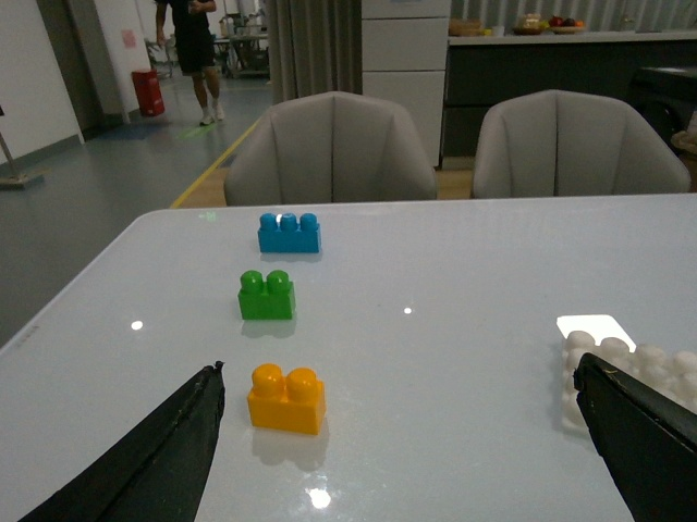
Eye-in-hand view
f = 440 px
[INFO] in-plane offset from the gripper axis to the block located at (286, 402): 6.2 centimetres left, 22.6 centimetres down
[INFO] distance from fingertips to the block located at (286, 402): 30.4 centimetres
